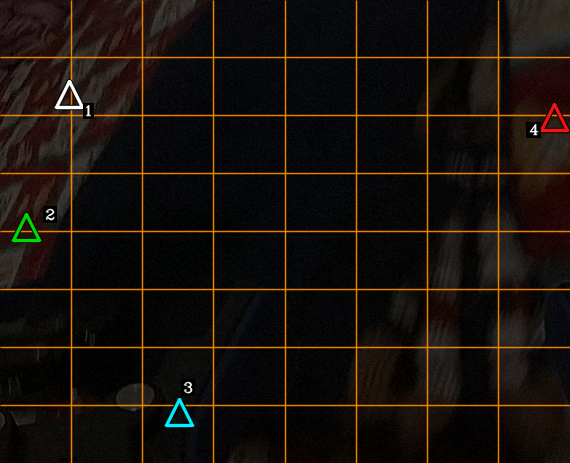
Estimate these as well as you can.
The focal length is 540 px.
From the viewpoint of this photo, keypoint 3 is 8 centimeters away.
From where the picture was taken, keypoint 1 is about 64 centimeters away.
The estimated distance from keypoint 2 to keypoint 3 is 44 centimeters.
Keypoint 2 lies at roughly 46 centimeters from the camera.
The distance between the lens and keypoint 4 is 19 centimeters.
